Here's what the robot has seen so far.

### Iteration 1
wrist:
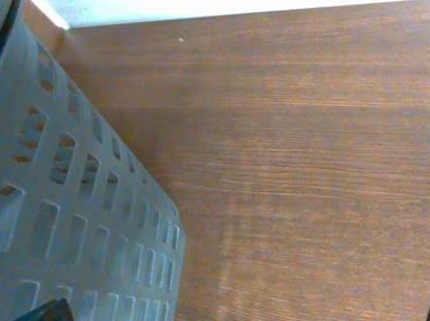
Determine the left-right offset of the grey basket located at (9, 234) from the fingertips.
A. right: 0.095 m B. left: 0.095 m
B. left: 0.095 m


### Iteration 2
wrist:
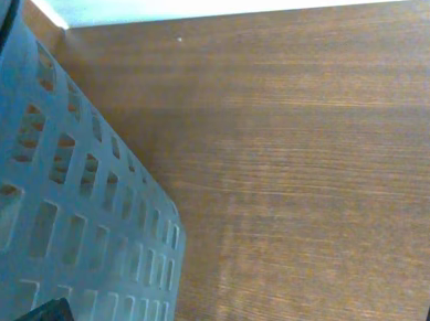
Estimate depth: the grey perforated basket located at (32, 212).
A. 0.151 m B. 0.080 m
A. 0.151 m

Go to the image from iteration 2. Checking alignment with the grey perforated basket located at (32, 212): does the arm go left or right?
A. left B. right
A. left

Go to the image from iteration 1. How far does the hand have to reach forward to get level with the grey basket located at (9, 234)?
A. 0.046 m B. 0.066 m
A. 0.046 m

